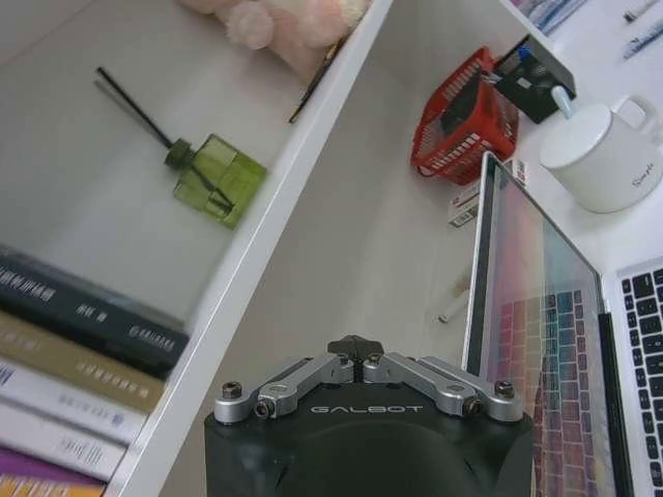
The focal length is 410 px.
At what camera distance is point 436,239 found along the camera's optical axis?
0.639 meters

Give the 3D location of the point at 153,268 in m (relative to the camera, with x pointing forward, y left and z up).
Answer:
(0.418, 0.185, -0.015)

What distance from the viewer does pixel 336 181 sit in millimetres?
588

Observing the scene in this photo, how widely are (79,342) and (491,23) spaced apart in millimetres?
683

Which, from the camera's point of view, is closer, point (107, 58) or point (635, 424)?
point (635, 424)

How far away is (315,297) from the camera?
1.654 feet

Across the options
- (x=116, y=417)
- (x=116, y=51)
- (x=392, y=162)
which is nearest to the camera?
(x=116, y=417)

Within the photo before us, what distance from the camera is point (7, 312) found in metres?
0.229

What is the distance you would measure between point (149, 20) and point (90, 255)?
332 millimetres

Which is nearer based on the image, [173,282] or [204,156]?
[173,282]

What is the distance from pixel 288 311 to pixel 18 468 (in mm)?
298

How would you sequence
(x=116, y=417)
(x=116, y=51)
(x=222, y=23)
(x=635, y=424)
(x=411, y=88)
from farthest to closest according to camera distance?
1. (x=411, y=88)
2. (x=222, y=23)
3. (x=116, y=51)
4. (x=635, y=424)
5. (x=116, y=417)

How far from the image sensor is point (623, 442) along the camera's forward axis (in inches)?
11.41

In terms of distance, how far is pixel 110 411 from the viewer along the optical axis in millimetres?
225

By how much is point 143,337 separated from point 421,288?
421 mm

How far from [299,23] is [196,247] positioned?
1.004 feet

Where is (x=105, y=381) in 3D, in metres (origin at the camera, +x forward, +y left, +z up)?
(0.230, 0.130, -0.073)

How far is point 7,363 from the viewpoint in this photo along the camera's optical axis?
22.0cm

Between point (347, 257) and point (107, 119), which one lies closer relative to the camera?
point (107, 119)

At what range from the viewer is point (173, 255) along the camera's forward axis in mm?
431

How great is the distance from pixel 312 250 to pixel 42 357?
0.338 meters

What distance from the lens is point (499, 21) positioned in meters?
0.616

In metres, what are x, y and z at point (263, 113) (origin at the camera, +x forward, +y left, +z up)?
(0.553, 0.095, 0.191)
